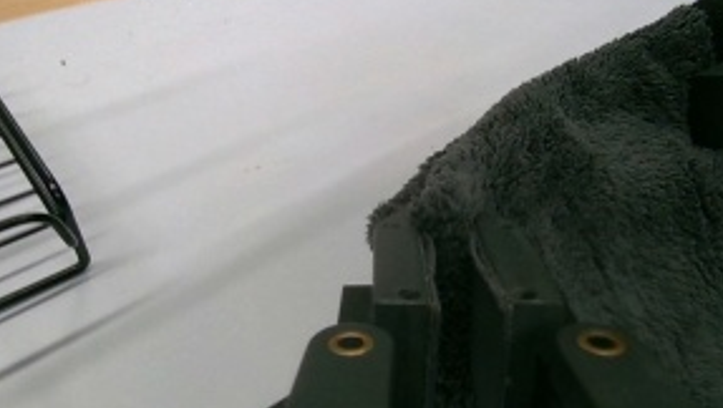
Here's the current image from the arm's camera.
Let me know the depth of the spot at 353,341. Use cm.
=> 7.0
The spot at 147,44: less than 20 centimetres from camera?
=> Nope
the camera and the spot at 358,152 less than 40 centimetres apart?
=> Yep
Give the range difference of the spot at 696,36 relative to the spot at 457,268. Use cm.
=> 5.2
